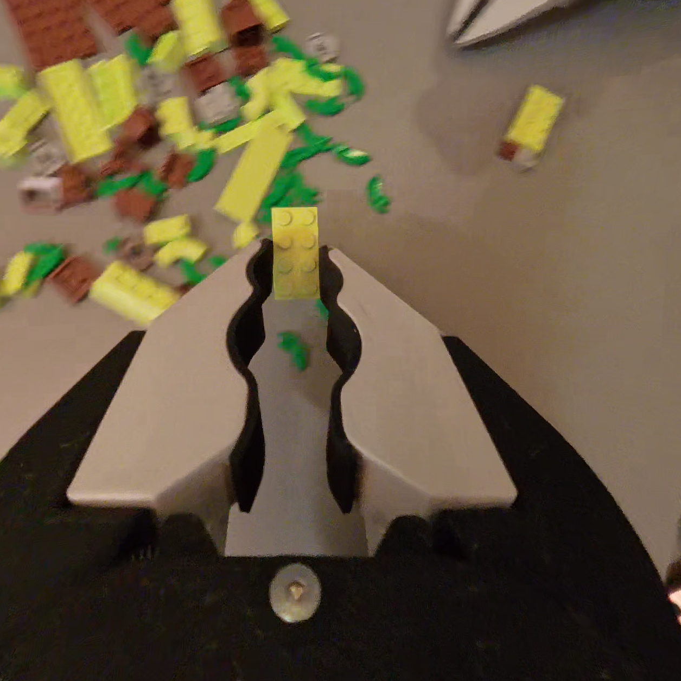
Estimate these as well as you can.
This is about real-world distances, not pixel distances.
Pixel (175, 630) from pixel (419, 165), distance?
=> About 20.8 cm apart.
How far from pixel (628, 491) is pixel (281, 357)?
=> About 16.5 cm, straight-line.
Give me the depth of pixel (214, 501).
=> Looks like 7.1 cm.
